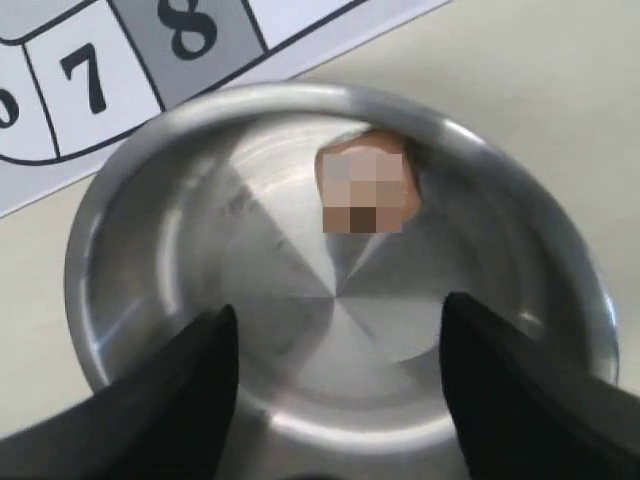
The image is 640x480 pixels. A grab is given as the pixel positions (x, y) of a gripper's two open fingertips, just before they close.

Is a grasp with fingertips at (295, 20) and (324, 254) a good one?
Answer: Yes

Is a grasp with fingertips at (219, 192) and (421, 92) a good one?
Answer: No

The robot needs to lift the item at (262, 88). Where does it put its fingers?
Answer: [[282, 34], [316, 245]]

